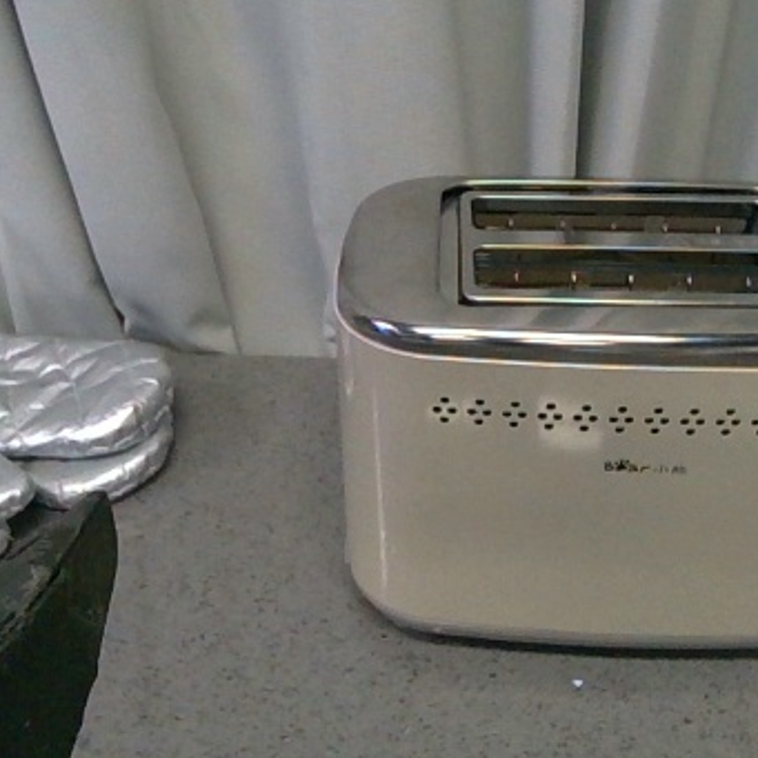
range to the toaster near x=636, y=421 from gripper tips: 9.8 inches
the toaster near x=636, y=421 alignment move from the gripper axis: 3.3 inches to the right, then 5.2 inches down
